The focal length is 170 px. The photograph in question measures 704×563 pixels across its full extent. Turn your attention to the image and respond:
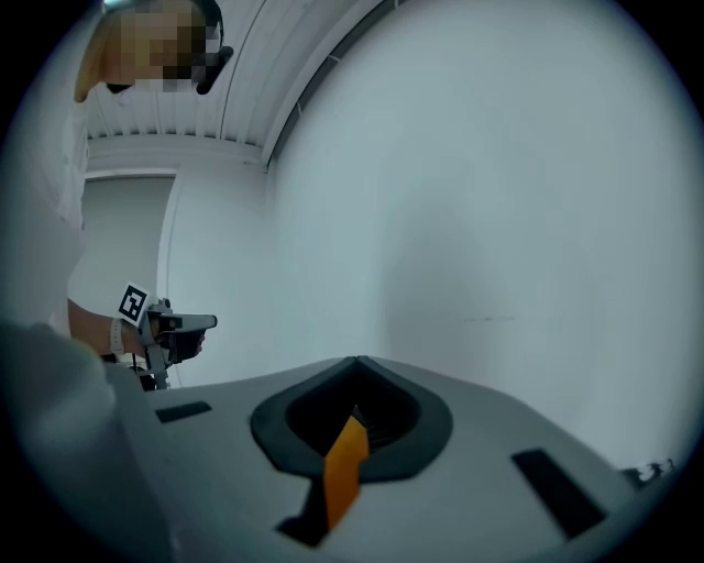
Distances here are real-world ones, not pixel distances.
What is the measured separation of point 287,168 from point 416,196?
4.183ft

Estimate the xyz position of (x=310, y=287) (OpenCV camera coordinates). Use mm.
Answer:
(-220, 47, 816)

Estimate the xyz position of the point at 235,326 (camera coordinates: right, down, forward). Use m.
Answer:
(-1.033, 0.417, 1.239)

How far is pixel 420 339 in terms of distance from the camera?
1.202 feet

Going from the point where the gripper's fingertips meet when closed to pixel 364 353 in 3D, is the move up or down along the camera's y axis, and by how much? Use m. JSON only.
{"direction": "down", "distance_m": 0.197}

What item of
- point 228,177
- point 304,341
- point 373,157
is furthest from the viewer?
point 228,177

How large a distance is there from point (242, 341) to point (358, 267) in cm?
135.1

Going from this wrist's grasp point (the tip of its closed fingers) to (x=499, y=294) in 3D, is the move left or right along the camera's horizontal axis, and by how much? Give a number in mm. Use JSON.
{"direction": "right", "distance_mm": 264}

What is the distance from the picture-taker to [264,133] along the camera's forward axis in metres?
1.296

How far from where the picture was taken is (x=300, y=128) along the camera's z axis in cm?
103.7

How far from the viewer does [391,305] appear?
0.439 meters

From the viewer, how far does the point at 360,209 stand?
53.1cm

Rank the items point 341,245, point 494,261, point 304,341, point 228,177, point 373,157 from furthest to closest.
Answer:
1. point 228,177
2. point 304,341
3. point 341,245
4. point 373,157
5. point 494,261

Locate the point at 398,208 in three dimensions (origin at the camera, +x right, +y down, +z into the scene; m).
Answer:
(0.117, -0.185, 0.412)

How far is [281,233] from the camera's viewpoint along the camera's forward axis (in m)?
1.194

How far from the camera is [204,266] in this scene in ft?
3.756

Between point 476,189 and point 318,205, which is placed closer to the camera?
point 476,189

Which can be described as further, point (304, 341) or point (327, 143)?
point (304, 341)

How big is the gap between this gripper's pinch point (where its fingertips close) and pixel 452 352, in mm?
308

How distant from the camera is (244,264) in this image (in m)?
1.371

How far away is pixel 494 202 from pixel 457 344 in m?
0.287

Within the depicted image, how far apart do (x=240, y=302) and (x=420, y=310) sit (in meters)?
1.499

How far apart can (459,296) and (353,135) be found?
27.36 inches

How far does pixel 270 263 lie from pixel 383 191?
50.25 inches

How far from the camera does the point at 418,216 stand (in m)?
0.368

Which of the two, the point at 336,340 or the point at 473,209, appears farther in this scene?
the point at 336,340

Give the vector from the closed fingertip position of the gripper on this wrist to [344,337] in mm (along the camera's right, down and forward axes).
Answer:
(-30, 169, 499)
